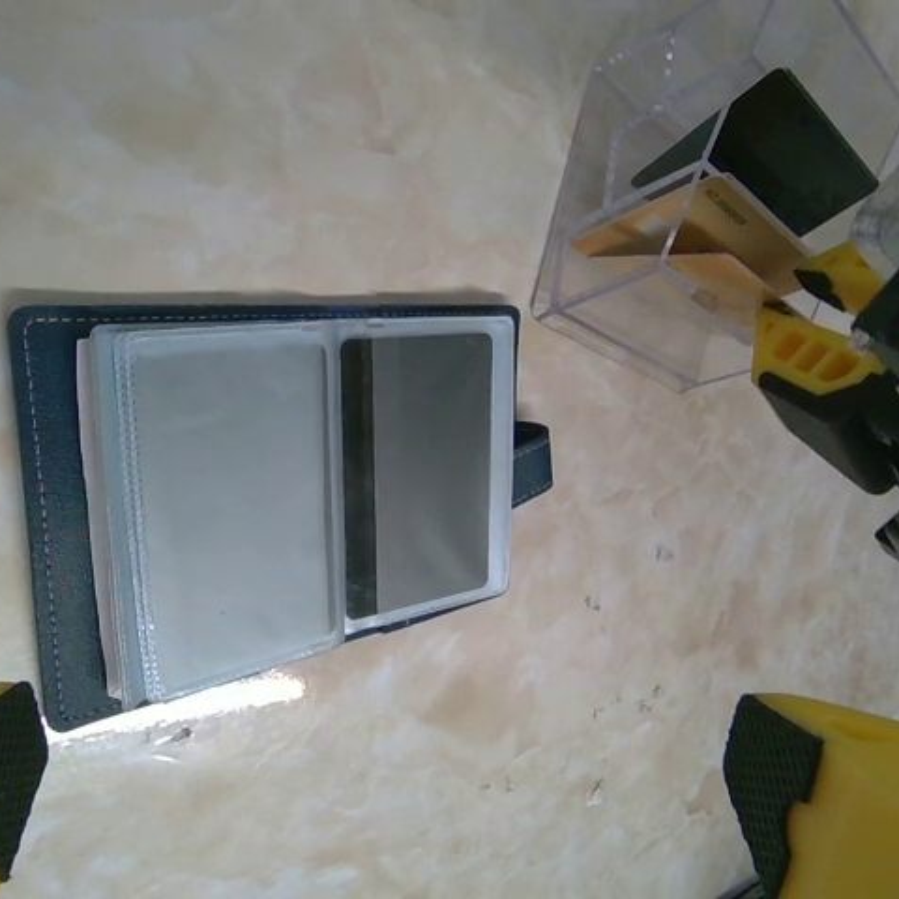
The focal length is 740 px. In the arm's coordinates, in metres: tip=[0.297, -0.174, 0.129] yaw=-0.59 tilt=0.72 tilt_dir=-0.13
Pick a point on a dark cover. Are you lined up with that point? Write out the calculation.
Dark cover: pixel (45, 487)
Where the gripper would land if lowered vertically: (113, 544)
Offset right in the image: about -0.013 m
Offset up in the image: about 0.014 m
Image right, in the arm's axes = (cos(yaw), sin(yaw)) = (cos(-0.59), sin(-0.59)) = (0.831, -0.556)
Image up, in the arm's axes = (-sin(yaw), cos(yaw)) = (0.556, 0.831)
Move = offset right * image right + offset up * image up = -0.013 * (0.831, -0.556) + 0.014 * (0.556, 0.831) = (-0.003, 0.019) m
Goal = tip + move = (0.297, -0.174) + (-0.003, 0.019) = (0.294, -0.155) m
Distance to move = sqrt((-0.003)^2 + 0.019^2) = 0.019 m
Lined up (within 0.02 m)? 0.019 < 0.02, so yes
